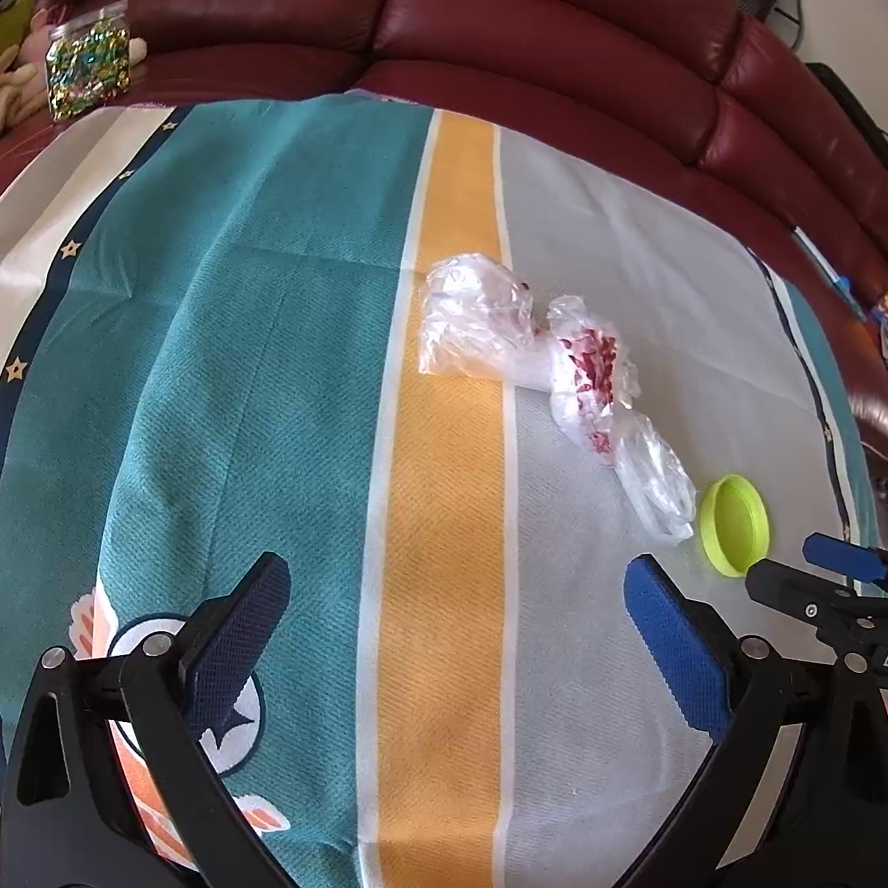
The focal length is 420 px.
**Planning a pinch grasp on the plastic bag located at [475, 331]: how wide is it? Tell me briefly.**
Roughly 1.7 inches.

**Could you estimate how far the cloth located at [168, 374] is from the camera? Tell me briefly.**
5.5 inches from the camera.

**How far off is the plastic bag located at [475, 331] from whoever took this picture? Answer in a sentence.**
I'd estimate 6.0 inches.

